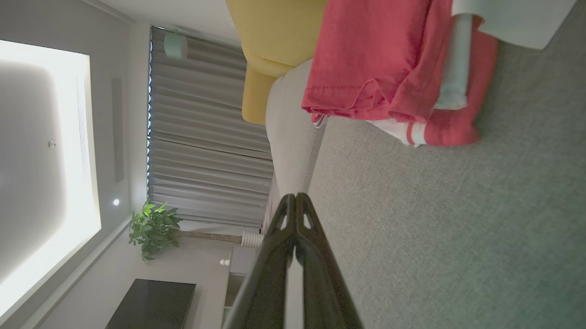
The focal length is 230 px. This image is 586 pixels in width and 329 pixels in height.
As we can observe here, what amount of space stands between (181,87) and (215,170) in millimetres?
1360

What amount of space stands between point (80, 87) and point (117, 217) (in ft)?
6.701

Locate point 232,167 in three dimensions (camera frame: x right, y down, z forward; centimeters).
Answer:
(-104.5, -26.7, 386.1)

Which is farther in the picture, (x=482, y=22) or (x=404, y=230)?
(x=404, y=230)

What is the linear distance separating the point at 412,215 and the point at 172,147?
4051 mm

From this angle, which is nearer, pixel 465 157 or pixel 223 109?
pixel 465 157

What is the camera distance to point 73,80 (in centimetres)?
230.9

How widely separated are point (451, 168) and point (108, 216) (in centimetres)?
429.1

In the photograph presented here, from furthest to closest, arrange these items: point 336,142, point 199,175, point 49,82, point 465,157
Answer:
point 199,175 > point 49,82 > point 336,142 > point 465,157

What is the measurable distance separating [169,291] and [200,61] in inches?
122.48

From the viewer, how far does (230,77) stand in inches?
132.42

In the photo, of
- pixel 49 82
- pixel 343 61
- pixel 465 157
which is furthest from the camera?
pixel 49 82

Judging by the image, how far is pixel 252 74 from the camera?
2.579m

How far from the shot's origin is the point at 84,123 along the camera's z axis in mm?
2494

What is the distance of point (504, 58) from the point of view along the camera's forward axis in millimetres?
111

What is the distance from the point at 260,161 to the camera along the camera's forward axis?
3.889m

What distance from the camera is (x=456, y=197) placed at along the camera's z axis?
127 millimetres

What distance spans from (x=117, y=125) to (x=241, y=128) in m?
1.746

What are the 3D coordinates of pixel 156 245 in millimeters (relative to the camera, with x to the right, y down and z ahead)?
(-1922, 885, 3137)

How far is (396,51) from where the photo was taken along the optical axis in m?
0.135

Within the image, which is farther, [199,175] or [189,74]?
[199,175]

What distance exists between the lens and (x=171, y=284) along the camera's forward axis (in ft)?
8.814

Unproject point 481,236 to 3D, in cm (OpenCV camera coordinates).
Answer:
(9.6, 2.8, 11.2)
